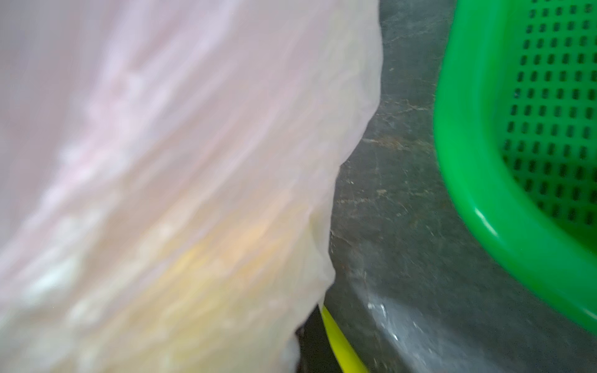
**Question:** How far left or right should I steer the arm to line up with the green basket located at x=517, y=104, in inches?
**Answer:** Right by 6.0 inches

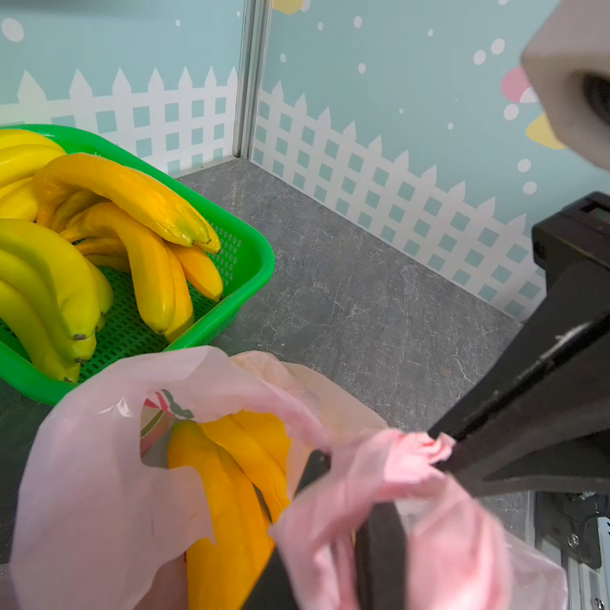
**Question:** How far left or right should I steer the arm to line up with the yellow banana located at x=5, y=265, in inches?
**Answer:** Left by 12.4 inches

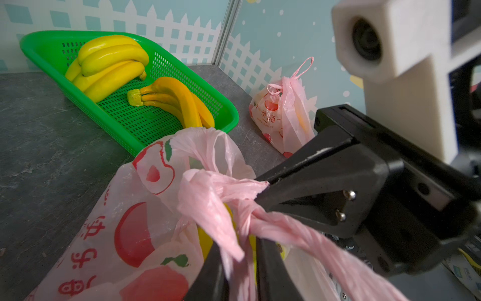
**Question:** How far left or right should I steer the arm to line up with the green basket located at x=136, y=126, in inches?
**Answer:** Left by 9.7 inches

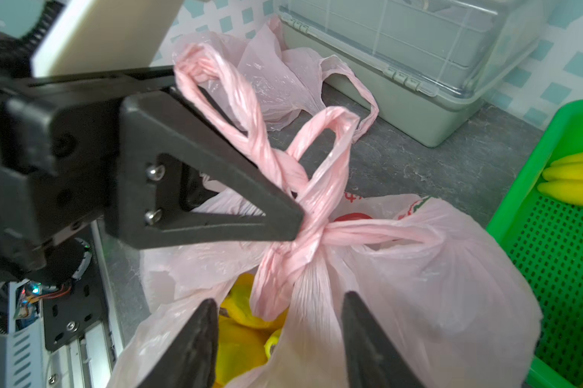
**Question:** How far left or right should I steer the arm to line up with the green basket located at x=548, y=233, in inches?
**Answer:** Right by 14.2 inches

